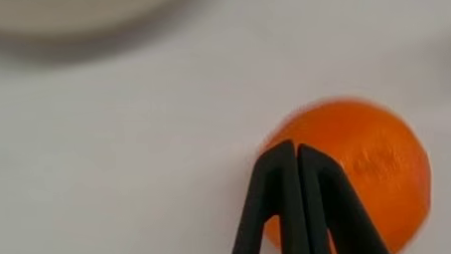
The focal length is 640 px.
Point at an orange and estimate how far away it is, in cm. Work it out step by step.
Location: (347, 127)
Endpoints: (301, 109), (428, 212)
Size in the image = √((428 - 301)² + (212 - 109)²) = 164 px
Actual size ≈ 6.5 cm
Distance from the camera = focal length × actual size / size in the image = 640 × 6.5 / 164 = 25.4 cm
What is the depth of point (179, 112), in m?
0.308
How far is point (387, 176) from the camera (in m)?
0.244
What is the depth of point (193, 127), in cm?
30.8
